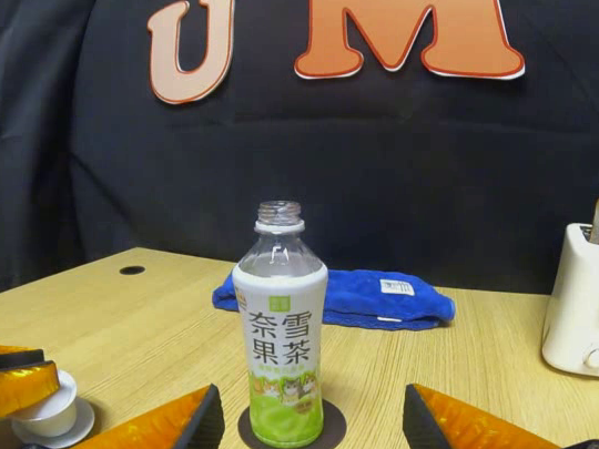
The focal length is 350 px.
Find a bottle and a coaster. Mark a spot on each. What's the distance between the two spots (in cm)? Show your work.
Bottle: at (284, 330), depth ~ 18.7 cm
Coaster: at (328, 436), depth ~ 23.2 cm
Offset in the image plane ~ 11.7 cm
Depth offset = 23.2 - 18.7 = 4.5 cm
Distance = sqrt(offset in the image plane**2 + depth offset**2) = sqrt(11.7**2 + 4.5**2) = 12.5 cm
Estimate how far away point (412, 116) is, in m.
0.430
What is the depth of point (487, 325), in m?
0.396
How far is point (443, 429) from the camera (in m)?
0.099
